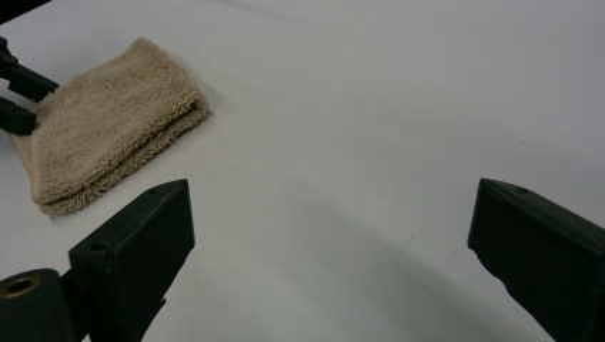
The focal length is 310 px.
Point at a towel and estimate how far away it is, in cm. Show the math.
Location: (114, 117)
Edge pixels: (30, 176), (183, 68)
Size in the image = √((183 − 30)² + (176 − 68)²) = 187 px
True size ≈ 12.7 cm
Distance = focal length × true size / size in the image = 310 × 12.7 / 187 = 21.1 cm
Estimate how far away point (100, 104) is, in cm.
23.9
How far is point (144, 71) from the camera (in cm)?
25.4
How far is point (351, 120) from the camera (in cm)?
19.4
